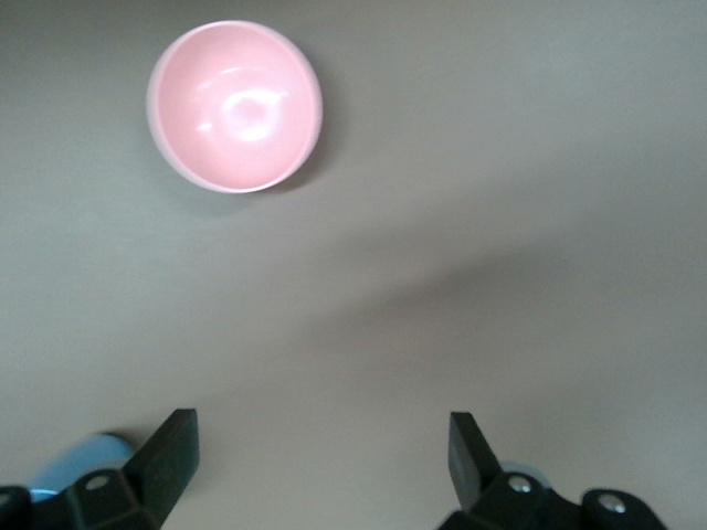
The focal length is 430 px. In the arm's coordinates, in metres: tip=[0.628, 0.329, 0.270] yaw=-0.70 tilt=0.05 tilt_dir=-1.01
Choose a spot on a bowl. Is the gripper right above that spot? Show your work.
Bowl: pixel (234, 94)
Going straight down, the gripper lands at: (330, 291)
Error right in the image ~ -0.083 m
Error up in the image ~ 0.185 m
Image right, in the arm's axes = (cos(yaw), sin(yaw)) = (cos(-0.70), sin(-0.70)) = (0.765, -0.644)
Image up, in the arm's axes = (-sin(yaw), cos(yaw)) = (0.644, 0.765)
Move = error right * image right + error up * image up = -0.083 * (0.765, -0.644) + 0.185 * (0.644, 0.765) = (0.056, 0.195) m
Target = tip + move = (0.628, 0.329) + (0.056, 0.195) = (0.684, 0.524) m
Length of the move = sqrt(0.056**2 + 0.195**2) = 0.203 m
Lined up (within 0.02 m)? 0.203 >= 0.02, so no
